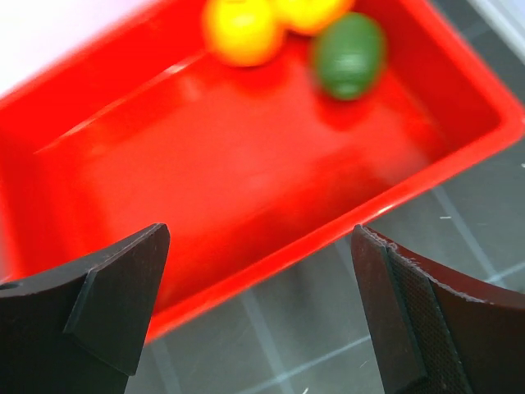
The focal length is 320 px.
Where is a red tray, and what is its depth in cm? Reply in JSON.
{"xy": [139, 133], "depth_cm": 37.4}
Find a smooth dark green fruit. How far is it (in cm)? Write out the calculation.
Position in the image: (349, 51)
Edge pixels: (318, 80), (382, 32)
Apparent size = √((382 − 318)² + (80 − 32)²) = 80 px
Real size ≈ 7.7 cm
Depth = focal length × real size ÷ apparent size = 320 × 7.7 ÷ 80 = 30.8 cm
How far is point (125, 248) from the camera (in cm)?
11.0
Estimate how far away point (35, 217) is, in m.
0.338
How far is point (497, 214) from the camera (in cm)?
28.7
